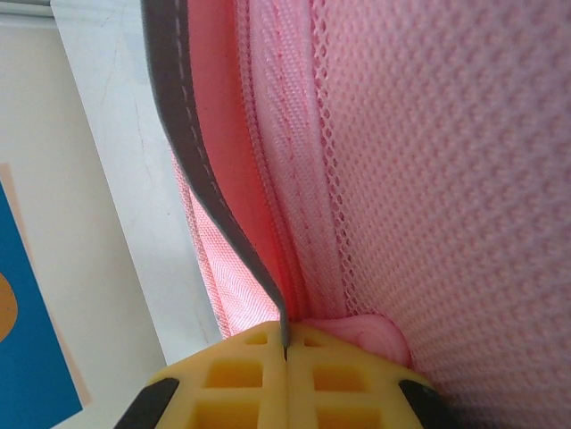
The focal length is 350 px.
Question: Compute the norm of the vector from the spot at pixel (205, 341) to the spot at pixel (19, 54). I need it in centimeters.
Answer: Around 53.6 cm

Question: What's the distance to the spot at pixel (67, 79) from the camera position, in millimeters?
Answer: Around 588 mm

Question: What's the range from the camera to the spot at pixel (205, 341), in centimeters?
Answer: Around 42.4 cm

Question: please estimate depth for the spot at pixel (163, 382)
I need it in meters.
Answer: Around 0.063 m

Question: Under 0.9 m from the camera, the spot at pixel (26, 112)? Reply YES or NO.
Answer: YES

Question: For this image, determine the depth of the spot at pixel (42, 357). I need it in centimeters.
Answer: Around 53.7 cm

